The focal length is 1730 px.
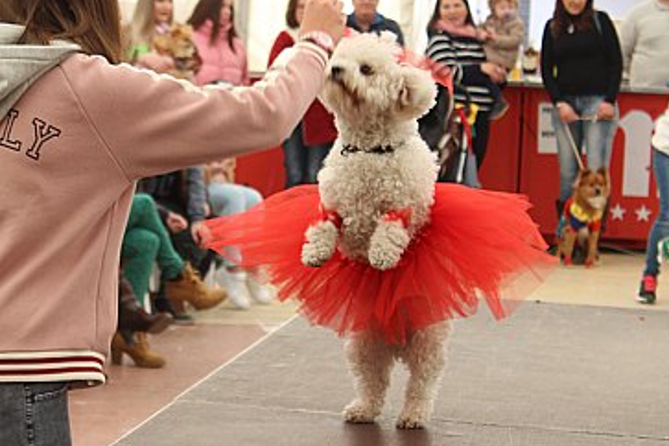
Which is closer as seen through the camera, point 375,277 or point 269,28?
point 375,277

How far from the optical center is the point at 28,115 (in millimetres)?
2429

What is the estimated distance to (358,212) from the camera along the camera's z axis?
3.17m

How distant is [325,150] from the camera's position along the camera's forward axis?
9.89m

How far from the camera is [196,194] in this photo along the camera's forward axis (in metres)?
8.00

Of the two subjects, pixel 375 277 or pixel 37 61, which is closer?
pixel 37 61

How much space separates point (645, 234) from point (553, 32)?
59.0 inches

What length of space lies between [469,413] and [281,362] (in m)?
0.63

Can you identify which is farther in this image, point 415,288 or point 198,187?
point 198,187

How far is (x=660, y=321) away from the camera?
455 cm

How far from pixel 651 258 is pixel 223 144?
6900mm

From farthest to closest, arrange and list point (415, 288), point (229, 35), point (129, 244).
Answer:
point (229, 35), point (129, 244), point (415, 288)

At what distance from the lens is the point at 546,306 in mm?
4722

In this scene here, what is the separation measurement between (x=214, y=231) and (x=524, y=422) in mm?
727

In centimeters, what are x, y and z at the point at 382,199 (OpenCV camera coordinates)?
(9, -4, 316)

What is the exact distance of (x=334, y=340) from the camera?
4.19 metres

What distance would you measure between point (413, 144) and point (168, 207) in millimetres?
4845

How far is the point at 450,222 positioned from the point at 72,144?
1.03 meters

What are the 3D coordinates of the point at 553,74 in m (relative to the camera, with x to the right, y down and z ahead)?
(1.33, -0.90, 10.57)

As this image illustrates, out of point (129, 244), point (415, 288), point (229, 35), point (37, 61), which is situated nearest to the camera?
point (37, 61)

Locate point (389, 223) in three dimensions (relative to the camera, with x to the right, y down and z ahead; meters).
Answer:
(0.10, 0.00, 3.13)

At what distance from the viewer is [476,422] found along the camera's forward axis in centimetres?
329

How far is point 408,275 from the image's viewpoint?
10.4 feet
